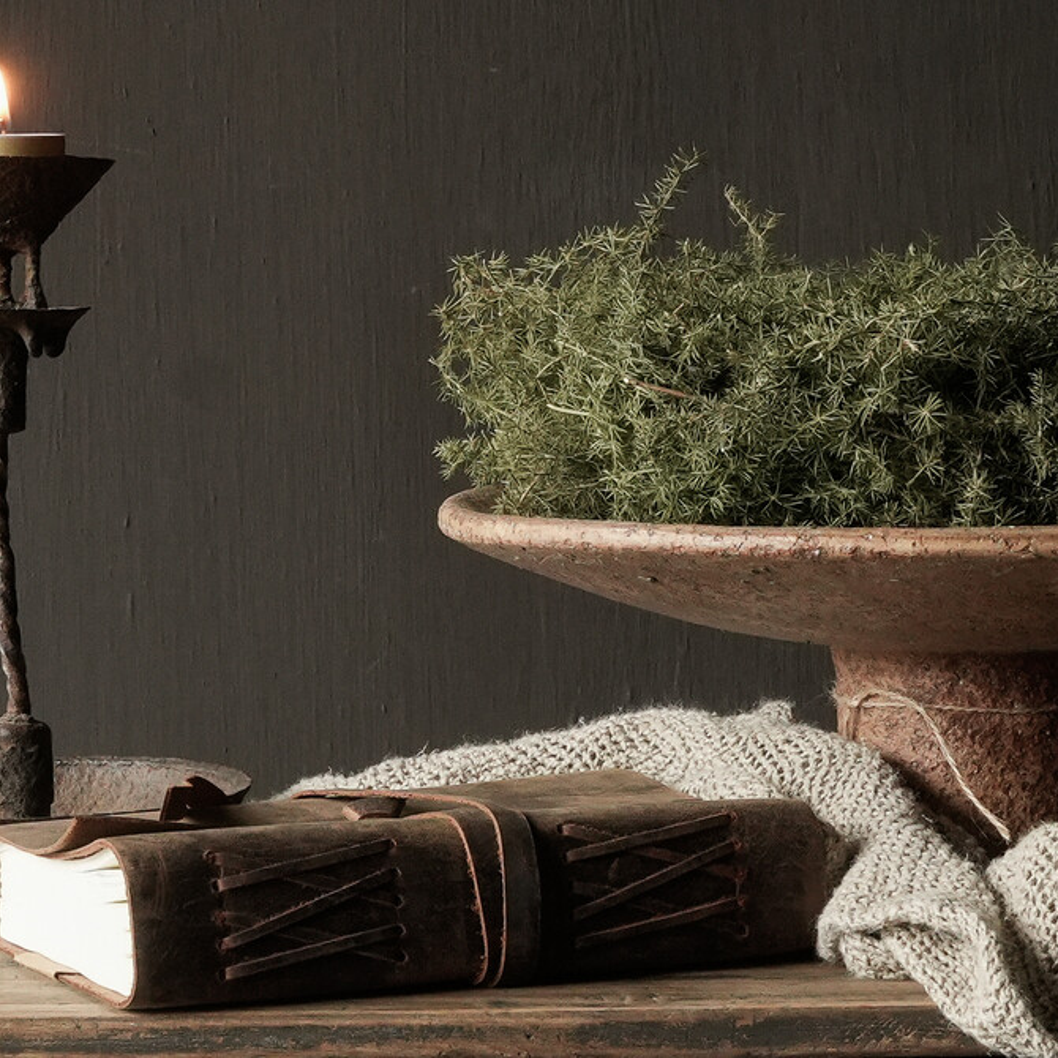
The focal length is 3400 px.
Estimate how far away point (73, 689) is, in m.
1.459
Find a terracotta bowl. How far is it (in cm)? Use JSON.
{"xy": [968, 619], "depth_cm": 104.0}
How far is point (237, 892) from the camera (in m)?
0.978
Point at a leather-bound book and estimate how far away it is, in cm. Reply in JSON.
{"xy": [405, 892], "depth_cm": 99.8}
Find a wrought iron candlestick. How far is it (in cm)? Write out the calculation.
Position in the image: (0, 362)
Edges: (0, 161), (13, 817)
Span in the image = √((13 − 0)² + (817 − 161)²) = 656 px
Physical span ≈ 21.2 cm
Distance = focal length × physical span ÷ span in the image = 3400 × 21.2 ÷ 656 = 109.9 cm
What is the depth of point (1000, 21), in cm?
141.6
